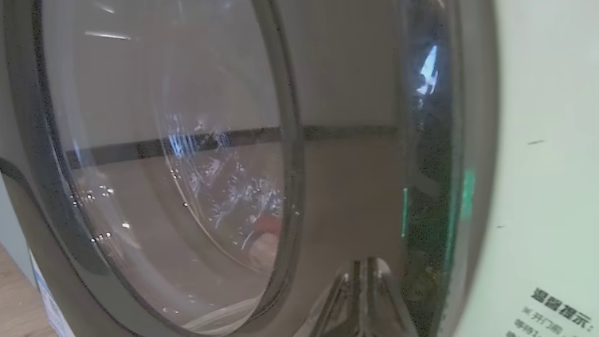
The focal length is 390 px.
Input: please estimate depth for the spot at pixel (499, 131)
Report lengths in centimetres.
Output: 10.5 cm, roughly.
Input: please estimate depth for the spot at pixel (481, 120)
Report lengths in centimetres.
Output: 10.4 cm, roughly.
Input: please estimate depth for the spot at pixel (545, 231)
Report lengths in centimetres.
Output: 10.7 cm, roughly.
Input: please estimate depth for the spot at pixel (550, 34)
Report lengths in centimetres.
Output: 9.8 cm, roughly.
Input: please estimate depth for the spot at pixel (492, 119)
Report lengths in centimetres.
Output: 10.4 cm, roughly.
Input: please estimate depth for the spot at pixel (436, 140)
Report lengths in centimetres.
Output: 10.3 cm, roughly.
